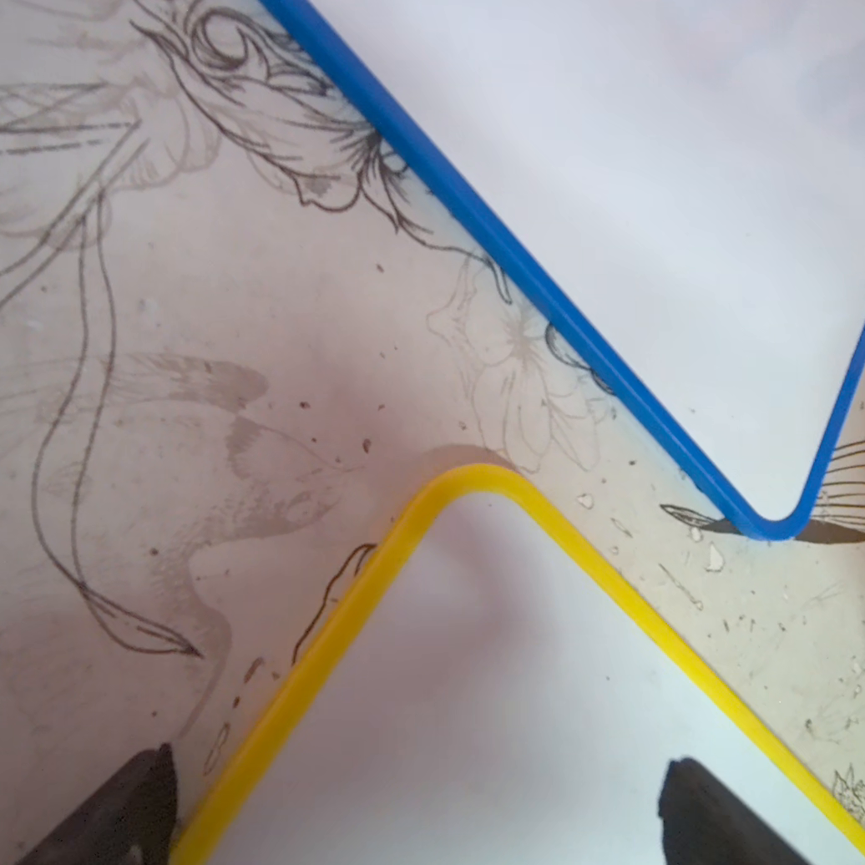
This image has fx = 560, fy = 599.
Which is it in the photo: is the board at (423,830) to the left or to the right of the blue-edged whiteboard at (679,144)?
left
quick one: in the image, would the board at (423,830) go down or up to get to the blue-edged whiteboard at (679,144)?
up
